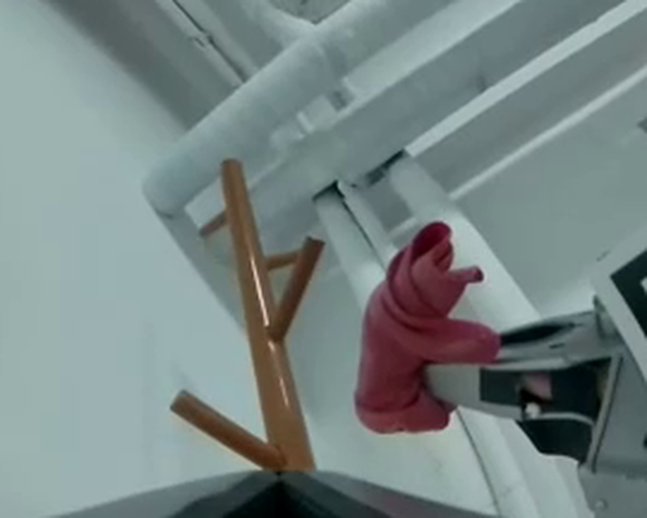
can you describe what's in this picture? a robotic gripper holds up a crumpled reddish-pink cloth near a brown wooden rack with pegs, with white walls and pipes along the ceiling behind.
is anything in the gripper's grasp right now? yes, it's holding a bunched-up piece of reddish-pink fabric.
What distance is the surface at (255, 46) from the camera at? 124.4 centimetres
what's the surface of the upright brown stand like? smooth and slightly shiny
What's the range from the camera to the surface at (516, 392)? 16.0 centimetres
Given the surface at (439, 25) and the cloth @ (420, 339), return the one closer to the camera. the cloth @ (420, 339)
